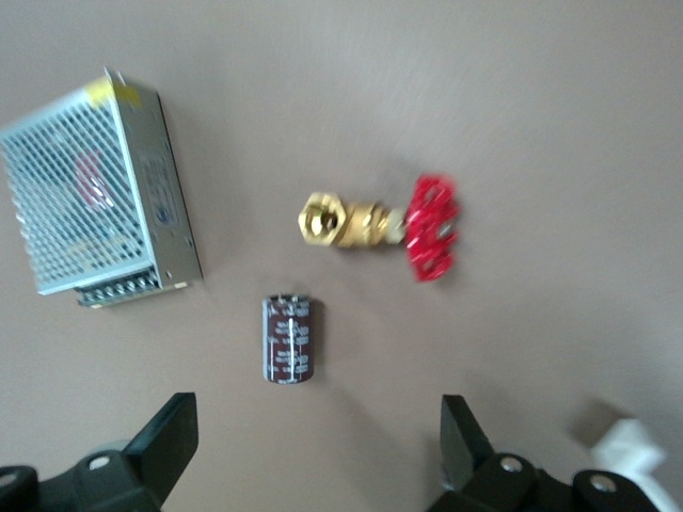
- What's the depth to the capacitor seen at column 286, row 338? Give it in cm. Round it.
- 23 cm
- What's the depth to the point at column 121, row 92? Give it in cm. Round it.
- 24 cm
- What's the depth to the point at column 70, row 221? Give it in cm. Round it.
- 26 cm
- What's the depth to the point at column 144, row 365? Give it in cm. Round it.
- 30 cm
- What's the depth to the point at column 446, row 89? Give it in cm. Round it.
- 22 cm
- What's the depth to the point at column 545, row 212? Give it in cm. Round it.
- 21 cm
